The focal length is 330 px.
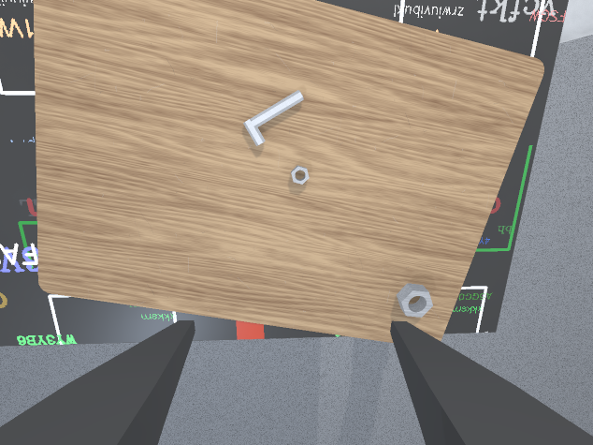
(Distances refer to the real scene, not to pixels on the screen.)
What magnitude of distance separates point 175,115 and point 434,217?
0.926 feet

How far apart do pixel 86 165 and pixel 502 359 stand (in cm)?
166.4

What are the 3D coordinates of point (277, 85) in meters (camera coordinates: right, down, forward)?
(-0.018, -0.127, 0.308)

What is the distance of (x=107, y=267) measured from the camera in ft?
1.15

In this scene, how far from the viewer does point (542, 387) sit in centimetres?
146.8

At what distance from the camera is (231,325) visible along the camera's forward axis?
382 mm

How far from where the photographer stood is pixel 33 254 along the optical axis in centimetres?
34.3

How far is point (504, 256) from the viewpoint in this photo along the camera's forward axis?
14.78 inches

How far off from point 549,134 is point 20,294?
1454 mm

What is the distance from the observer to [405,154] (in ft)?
1.09

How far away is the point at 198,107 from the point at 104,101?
0.09 m

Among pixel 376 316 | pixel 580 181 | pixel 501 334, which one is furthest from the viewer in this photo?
pixel 501 334

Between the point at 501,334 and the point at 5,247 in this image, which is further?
the point at 501,334

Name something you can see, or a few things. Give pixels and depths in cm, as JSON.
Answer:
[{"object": "nut", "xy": [299, 180], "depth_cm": 32.9}, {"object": "hex key", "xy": [270, 114], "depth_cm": 30.7}]

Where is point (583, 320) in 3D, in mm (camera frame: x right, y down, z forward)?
(1194, 408, 1374)

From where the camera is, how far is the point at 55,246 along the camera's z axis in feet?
1.12

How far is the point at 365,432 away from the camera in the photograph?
4.877ft

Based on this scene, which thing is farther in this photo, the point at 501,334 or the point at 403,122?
the point at 501,334
